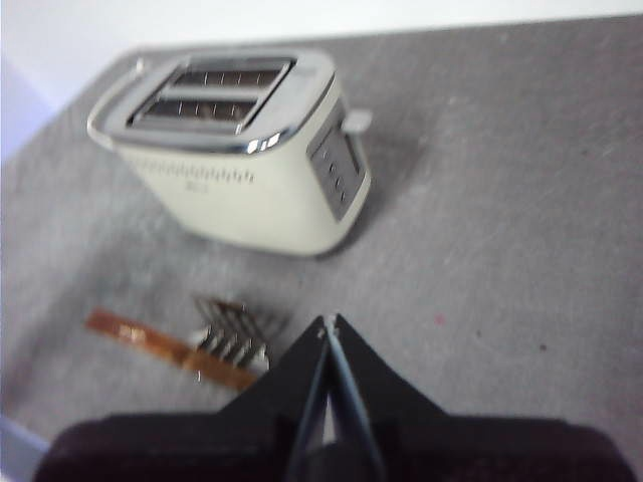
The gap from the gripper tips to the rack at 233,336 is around 0.38 m.
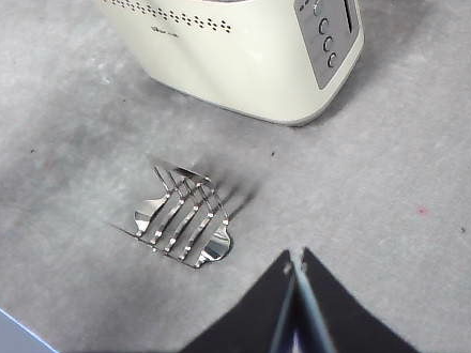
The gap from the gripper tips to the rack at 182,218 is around 0.37 m.
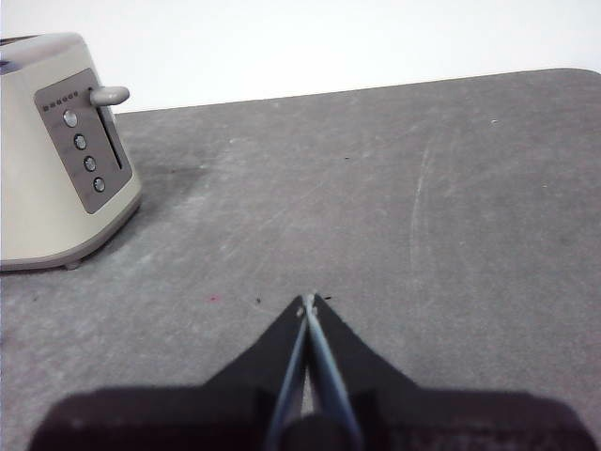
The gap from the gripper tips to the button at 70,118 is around 0.33 m.
